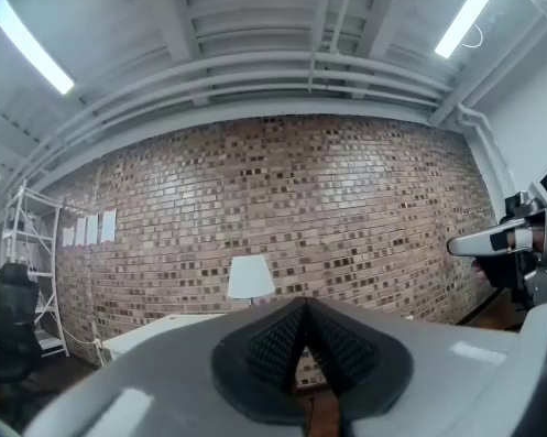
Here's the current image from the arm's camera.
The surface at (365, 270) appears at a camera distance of 42.0 inches.
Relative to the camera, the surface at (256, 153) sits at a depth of 52.7 inches.
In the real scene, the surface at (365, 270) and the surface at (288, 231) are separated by 25.2 inches, point to point.
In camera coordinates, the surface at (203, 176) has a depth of 51.8 inches.
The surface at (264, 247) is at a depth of 45.5 inches.
